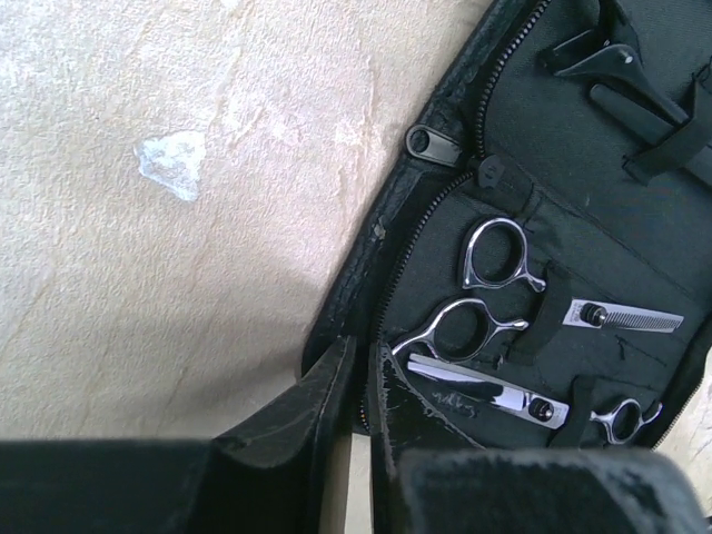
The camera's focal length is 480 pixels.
The black zip case located at (624, 128) vs. the scissors located at (542, 411) — which is nearer the gripper?
[1] the black zip case [2] the scissors
[2]

